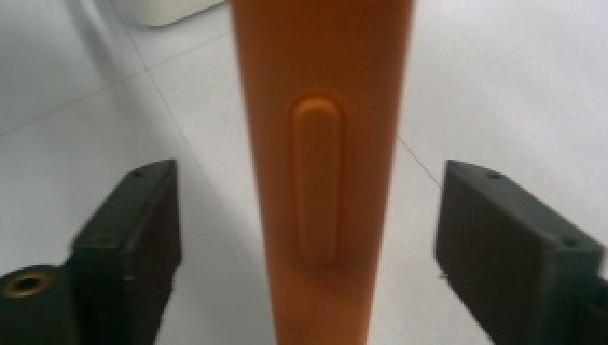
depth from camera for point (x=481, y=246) Roughly 87 millimeters.
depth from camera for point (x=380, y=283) Roughly 199 millimeters.
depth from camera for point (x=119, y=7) Roughly 289 millimeters.
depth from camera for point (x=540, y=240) Roughly 72 millimeters.
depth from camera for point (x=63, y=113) Roughly 249 millimeters.
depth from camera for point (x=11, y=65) Roughly 268 millimeters.
